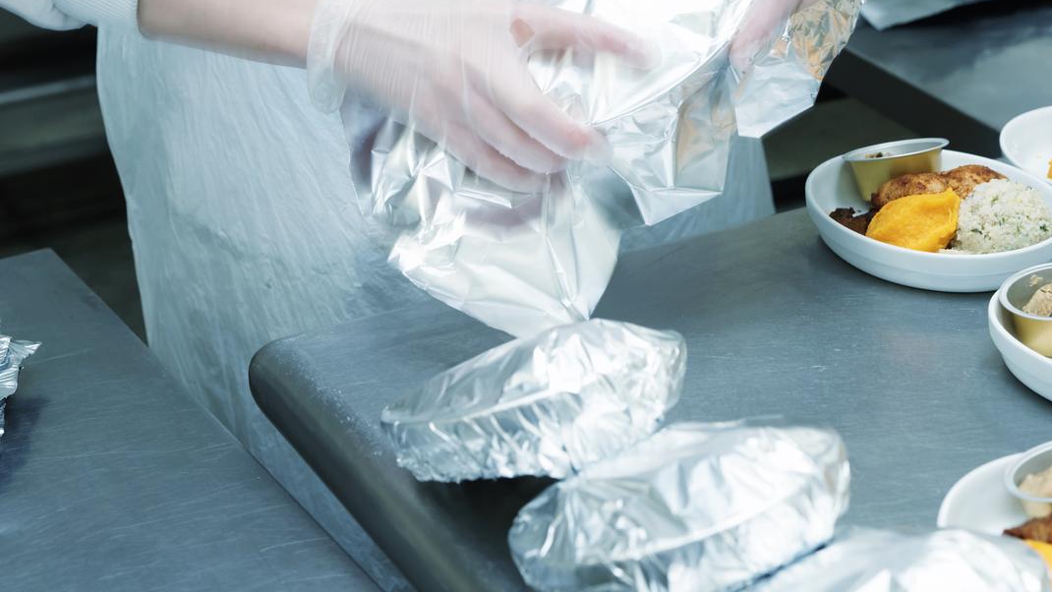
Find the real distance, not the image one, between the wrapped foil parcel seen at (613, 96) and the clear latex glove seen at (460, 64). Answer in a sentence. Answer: In the real scene, the wrapped foil parcel seen at (613, 96) and the clear latex glove seen at (460, 64) are separated by 0.090m, point to point.
